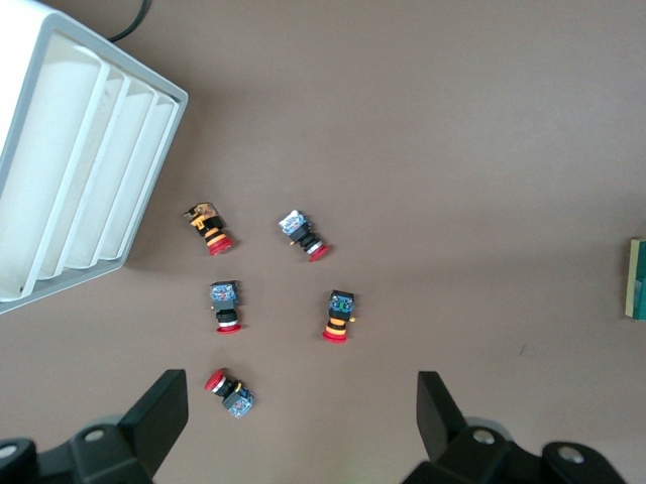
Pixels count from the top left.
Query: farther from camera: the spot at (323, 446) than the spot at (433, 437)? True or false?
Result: True.
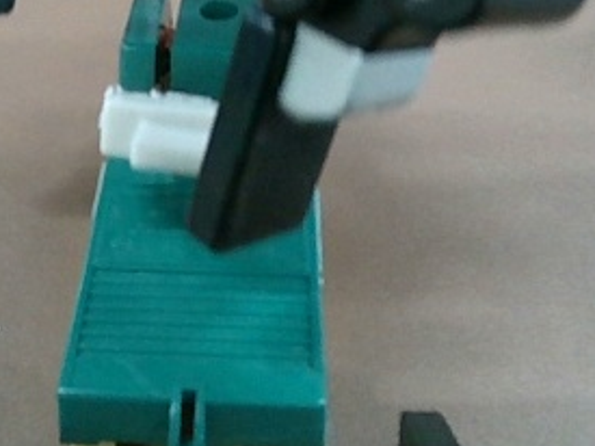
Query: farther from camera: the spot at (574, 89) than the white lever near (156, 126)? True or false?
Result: True.
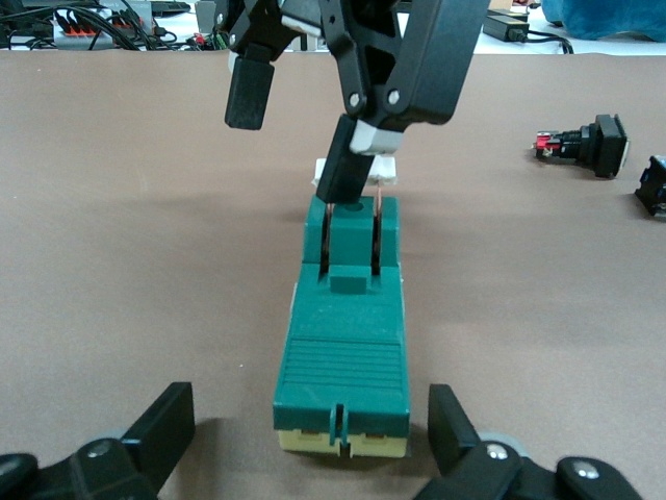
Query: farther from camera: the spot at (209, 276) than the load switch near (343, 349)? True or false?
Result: True.
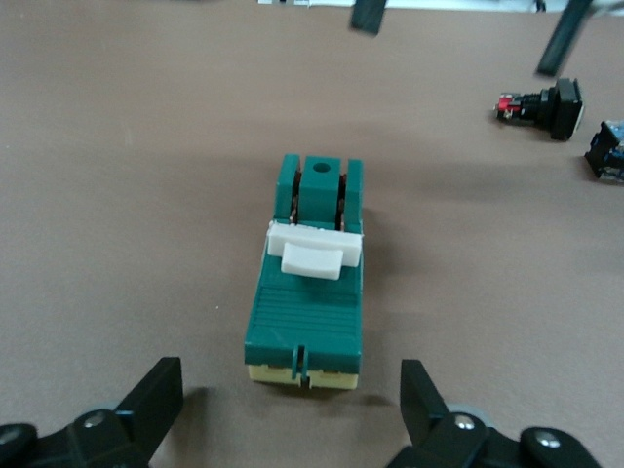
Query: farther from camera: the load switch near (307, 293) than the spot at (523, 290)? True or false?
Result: False.
